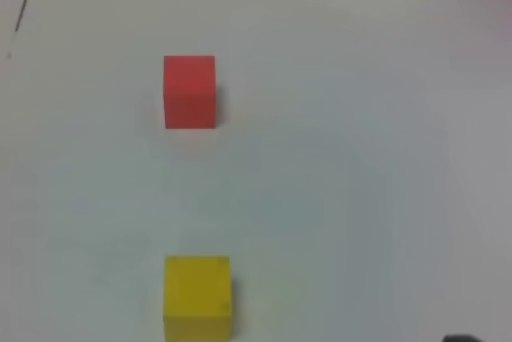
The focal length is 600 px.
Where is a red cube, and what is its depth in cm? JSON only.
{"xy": [188, 90], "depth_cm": 44.0}
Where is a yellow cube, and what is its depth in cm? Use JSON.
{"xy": [196, 297], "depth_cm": 34.7}
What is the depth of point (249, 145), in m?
0.467
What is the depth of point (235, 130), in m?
0.477
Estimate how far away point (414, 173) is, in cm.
45.3
